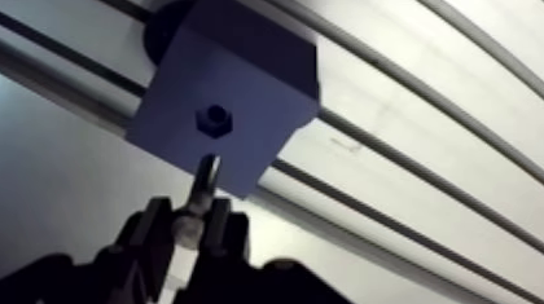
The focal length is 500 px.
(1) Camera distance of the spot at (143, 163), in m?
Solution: 0.338 m
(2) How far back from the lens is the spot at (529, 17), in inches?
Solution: 10.5 in
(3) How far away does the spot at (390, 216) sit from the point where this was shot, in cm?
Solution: 36.1 cm
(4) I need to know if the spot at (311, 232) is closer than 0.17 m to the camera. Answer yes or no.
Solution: no
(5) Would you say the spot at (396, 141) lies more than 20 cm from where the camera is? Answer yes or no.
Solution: yes
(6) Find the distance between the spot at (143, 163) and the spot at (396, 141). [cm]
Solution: 17.4 cm
